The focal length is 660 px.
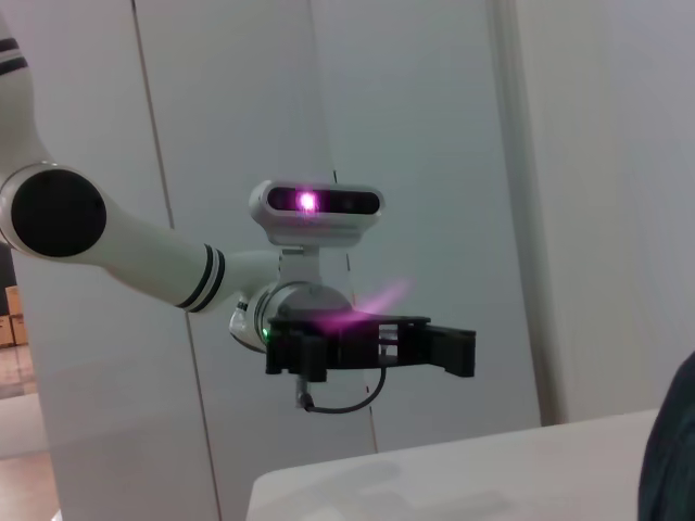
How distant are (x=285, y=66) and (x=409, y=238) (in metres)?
0.483

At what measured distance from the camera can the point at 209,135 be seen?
1.531 m

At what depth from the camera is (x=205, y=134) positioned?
153.0cm

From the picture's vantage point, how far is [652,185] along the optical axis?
0.886 m

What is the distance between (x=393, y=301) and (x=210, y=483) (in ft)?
2.120

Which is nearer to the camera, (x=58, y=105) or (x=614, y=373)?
(x=614, y=373)

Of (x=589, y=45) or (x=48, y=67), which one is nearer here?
(x=589, y=45)

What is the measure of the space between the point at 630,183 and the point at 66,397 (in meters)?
1.342

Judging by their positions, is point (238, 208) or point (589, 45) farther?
point (238, 208)

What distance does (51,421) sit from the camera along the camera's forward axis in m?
1.605

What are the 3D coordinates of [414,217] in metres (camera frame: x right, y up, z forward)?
(0.133, 0.103, 1.477)

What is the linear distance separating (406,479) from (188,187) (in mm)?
1088

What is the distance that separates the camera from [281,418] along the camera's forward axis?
160.5cm

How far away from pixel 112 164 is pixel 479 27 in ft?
2.893

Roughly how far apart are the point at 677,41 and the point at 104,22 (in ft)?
4.006

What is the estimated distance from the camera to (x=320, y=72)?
1.488 m

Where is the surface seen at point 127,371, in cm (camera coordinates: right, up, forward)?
(-54.8, -26.2, 159.4)

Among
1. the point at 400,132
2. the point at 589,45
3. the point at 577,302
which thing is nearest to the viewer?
the point at 589,45

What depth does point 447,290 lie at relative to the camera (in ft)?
4.869

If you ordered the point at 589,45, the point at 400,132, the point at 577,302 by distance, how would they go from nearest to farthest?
the point at 589,45
the point at 577,302
the point at 400,132

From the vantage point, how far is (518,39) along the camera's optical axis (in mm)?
1325

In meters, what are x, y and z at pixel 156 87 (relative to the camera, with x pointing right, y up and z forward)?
(-0.455, 0.404, 1.519)

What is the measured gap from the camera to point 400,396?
1.555 meters
